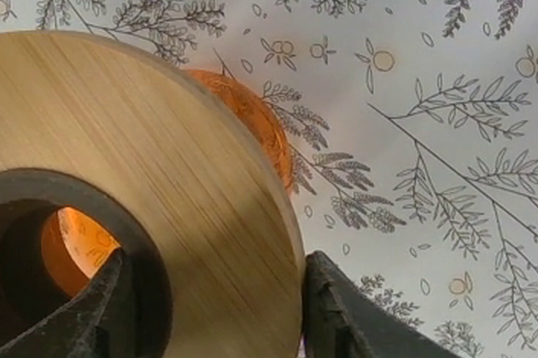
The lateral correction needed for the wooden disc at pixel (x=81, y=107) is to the left.
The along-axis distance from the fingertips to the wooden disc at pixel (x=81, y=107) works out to 1.2 centimeters.
